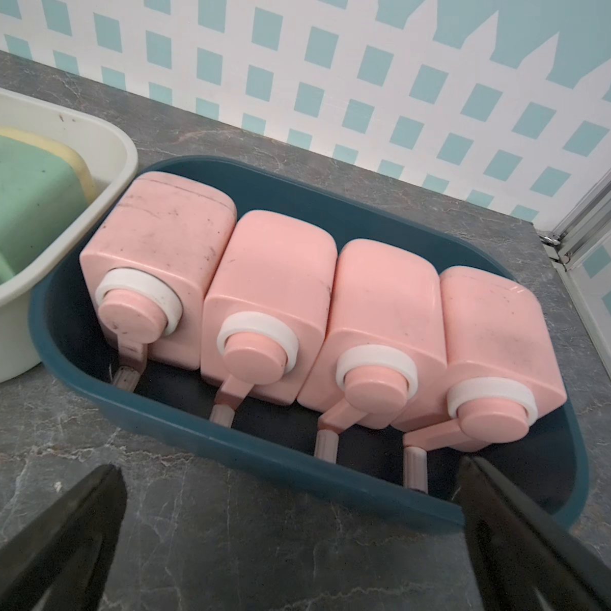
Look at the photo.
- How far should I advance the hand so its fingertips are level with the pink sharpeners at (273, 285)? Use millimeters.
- 76 mm
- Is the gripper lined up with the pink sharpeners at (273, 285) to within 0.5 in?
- no
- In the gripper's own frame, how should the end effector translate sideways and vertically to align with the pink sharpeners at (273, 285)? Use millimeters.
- 8 mm left, then 23 mm up
